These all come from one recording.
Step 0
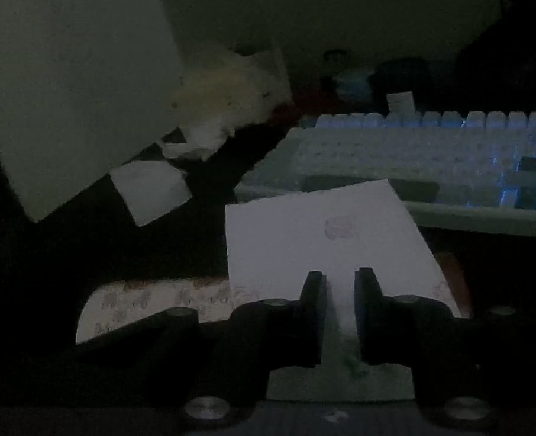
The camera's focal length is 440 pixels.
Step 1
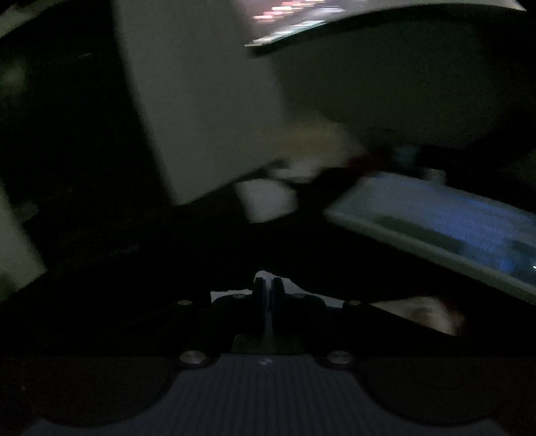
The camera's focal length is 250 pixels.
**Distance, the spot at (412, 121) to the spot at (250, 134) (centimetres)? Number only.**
63.7

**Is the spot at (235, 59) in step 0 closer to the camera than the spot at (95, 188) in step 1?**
Yes

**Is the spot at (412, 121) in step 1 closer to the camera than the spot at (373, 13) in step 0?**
Yes

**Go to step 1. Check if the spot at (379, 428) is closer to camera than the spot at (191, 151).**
Yes

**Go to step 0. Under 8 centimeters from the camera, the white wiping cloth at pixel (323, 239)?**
No

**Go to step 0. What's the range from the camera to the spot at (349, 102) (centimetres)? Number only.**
49.0

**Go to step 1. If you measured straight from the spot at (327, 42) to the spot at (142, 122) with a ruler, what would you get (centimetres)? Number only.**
100.4

